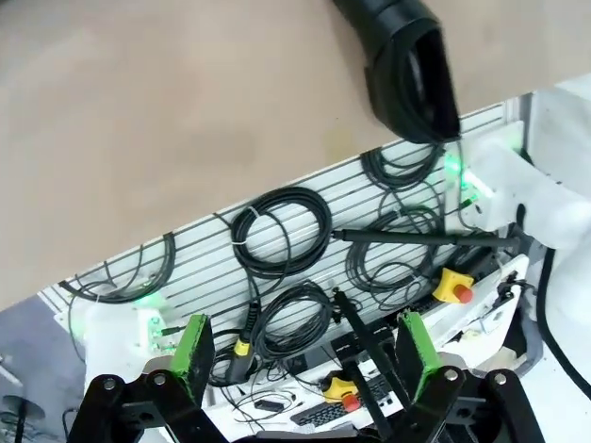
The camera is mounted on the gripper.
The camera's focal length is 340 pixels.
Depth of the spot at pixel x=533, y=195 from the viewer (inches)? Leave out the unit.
19.3
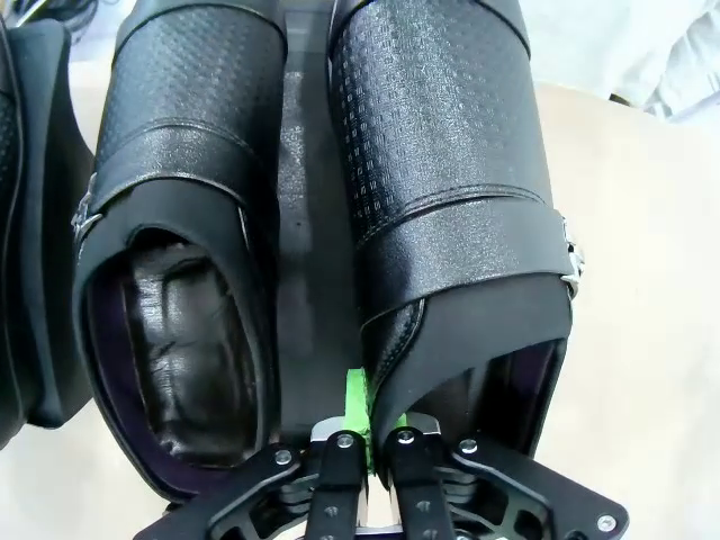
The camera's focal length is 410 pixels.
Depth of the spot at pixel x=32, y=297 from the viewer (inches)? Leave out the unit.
7.0
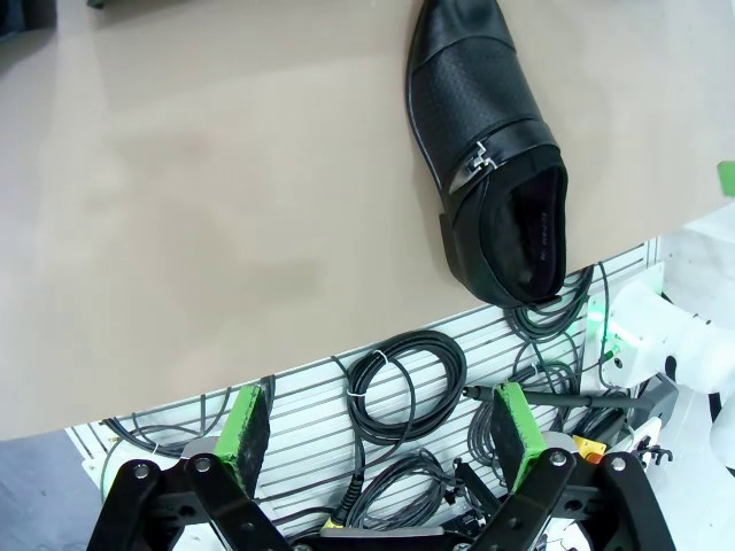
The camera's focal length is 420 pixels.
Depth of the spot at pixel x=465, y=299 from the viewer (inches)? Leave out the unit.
14.9
